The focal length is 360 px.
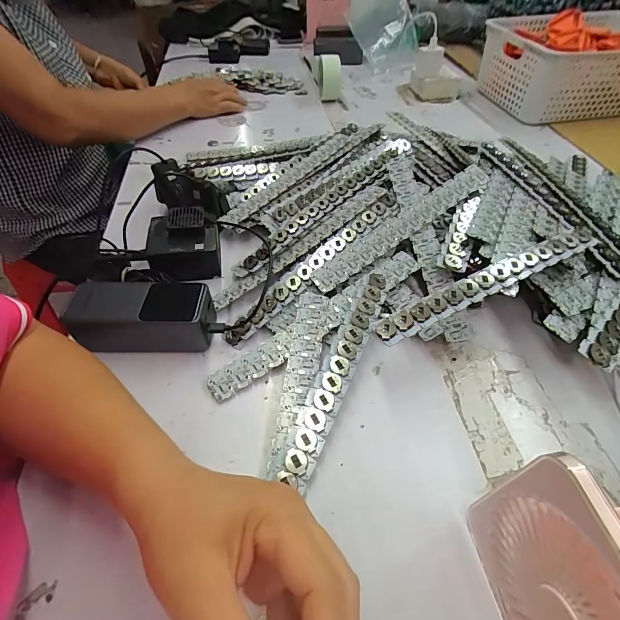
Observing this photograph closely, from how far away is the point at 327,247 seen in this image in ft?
1.376

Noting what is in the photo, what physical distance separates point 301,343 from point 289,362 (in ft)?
0.075

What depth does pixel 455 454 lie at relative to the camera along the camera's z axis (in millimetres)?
304

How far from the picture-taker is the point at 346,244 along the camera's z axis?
0.416 metres

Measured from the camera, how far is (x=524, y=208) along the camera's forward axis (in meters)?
0.420

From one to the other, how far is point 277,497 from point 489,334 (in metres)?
0.300

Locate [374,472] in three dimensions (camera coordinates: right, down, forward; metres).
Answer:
(0.052, 0.131, 0.295)

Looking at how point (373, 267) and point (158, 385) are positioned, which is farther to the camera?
point (373, 267)

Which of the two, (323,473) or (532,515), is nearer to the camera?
(532,515)

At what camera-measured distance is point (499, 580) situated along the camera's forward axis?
23.7 cm

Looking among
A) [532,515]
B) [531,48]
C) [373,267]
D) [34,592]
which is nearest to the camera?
[532,515]

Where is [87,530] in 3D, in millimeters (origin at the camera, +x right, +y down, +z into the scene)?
(-164, 162, 268)

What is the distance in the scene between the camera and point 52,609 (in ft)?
0.786

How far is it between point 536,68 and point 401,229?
20.28 inches

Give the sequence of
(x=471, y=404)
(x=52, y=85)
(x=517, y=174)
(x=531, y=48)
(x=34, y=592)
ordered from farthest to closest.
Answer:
(x=531, y=48) → (x=52, y=85) → (x=517, y=174) → (x=471, y=404) → (x=34, y=592)

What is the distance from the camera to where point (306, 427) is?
30.0cm

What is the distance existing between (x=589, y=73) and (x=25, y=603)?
987 millimetres

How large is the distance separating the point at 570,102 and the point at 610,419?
63.7 cm

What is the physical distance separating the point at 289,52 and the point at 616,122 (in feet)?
2.668

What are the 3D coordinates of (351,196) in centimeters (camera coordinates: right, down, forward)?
(5.3, -14.4, 46.2)

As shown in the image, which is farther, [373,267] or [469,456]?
[373,267]

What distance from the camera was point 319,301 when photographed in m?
0.380

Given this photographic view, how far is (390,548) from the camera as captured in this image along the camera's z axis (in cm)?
26.2
